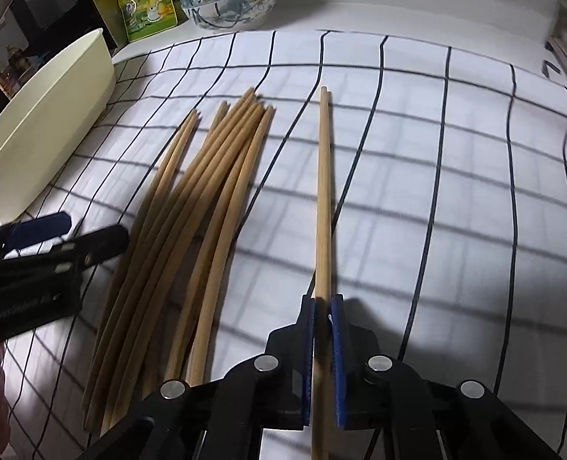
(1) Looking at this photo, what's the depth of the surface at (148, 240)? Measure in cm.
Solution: 16.6
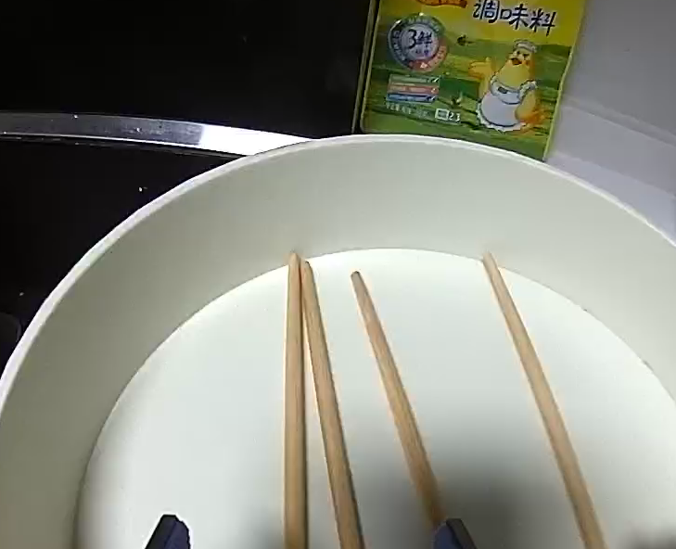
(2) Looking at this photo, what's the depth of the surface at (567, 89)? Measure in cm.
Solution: 36.7
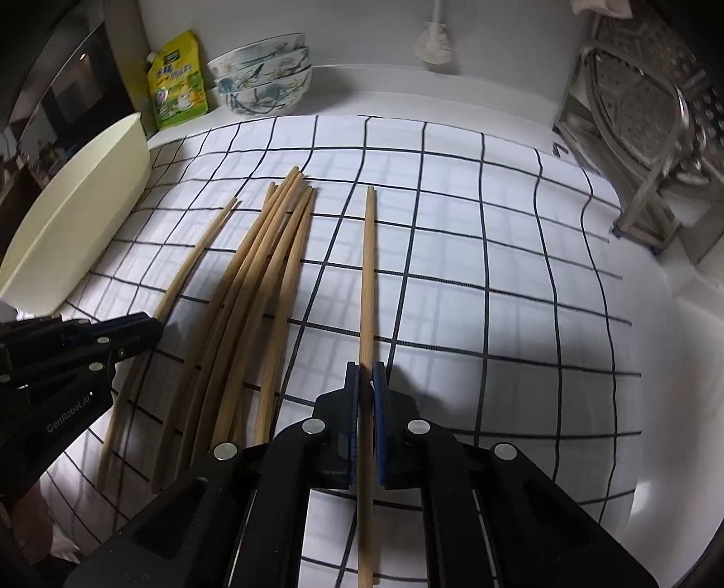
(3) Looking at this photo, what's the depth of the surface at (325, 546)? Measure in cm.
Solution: 9.2
